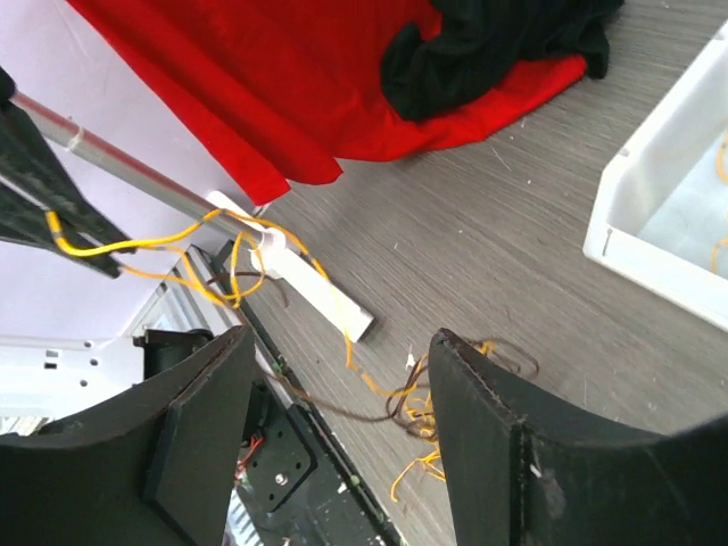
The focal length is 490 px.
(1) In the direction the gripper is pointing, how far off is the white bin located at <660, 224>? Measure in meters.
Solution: 0.173 meters
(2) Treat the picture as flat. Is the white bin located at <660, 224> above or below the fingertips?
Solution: Above
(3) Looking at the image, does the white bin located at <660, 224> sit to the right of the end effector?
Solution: Yes
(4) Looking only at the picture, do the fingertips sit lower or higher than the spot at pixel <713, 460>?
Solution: Higher
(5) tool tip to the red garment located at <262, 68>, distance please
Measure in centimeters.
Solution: 31.7 centimeters
